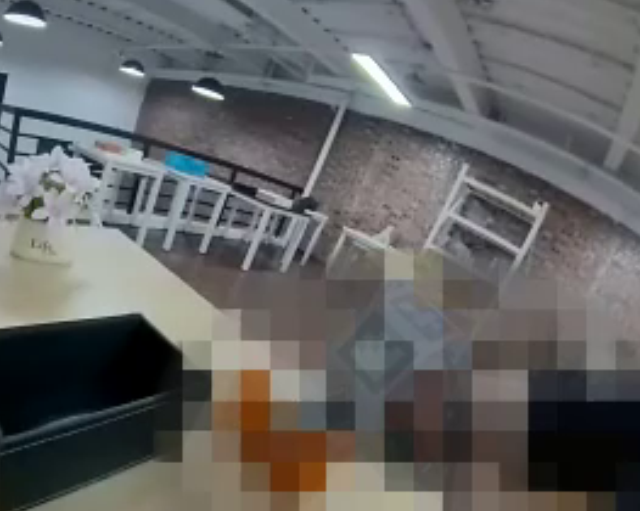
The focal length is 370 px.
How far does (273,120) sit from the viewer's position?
6346mm

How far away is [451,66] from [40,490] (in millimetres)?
4908

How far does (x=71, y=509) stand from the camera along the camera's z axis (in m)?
0.19

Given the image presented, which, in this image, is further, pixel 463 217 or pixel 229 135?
pixel 229 135

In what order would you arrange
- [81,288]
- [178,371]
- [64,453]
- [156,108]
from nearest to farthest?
[64,453], [178,371], [81,288], [156,108]

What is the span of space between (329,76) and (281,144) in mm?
1304

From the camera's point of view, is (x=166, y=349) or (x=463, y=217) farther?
(x=463, y=217)

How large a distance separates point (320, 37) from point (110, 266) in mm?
4895

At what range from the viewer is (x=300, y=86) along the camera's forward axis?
6.21 meters

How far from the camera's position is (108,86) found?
564.8cm

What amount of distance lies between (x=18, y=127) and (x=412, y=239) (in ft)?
16.21

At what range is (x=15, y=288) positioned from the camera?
0.43 metres

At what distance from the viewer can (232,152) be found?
6.46 meters

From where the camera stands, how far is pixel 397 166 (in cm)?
573.3

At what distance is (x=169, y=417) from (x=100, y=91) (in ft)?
22.88

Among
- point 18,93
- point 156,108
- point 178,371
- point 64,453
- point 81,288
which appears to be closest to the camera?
point 64,453

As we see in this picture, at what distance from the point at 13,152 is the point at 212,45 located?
149.99 inches

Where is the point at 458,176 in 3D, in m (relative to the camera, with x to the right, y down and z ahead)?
(1.880, -1.079, 5.392)

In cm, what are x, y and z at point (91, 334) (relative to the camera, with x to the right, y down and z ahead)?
(-21.5, 7.0, 30.0)

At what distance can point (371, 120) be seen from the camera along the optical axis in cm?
593.1

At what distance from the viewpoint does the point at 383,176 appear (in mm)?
5802

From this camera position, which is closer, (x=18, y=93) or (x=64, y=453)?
(x=64, y=453)

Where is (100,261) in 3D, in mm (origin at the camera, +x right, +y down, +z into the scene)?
(-433, -5, 663)
